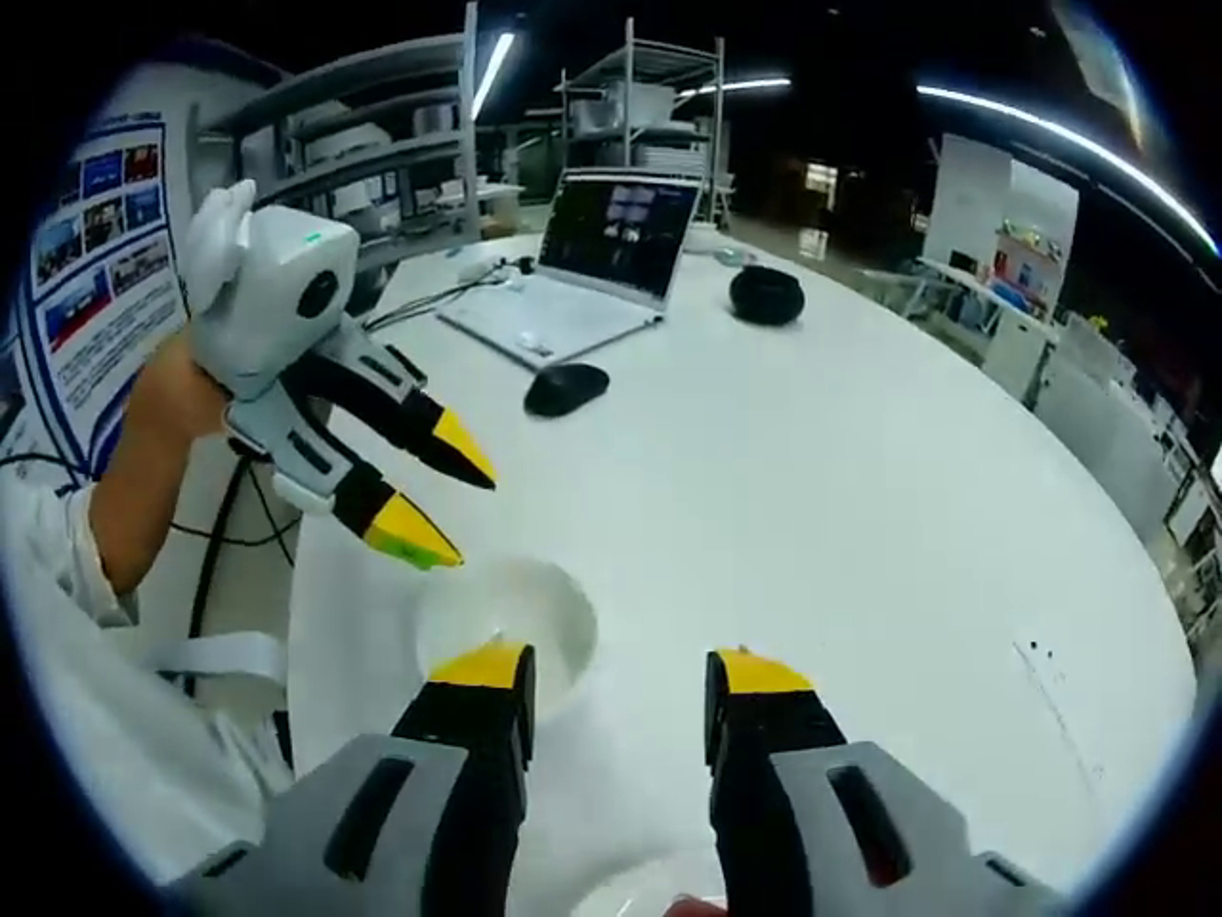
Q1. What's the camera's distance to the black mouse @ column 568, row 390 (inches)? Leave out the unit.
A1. 16.8

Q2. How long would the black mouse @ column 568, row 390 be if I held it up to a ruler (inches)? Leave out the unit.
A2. 3.4

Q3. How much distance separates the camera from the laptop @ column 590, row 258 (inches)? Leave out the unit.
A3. 26.6

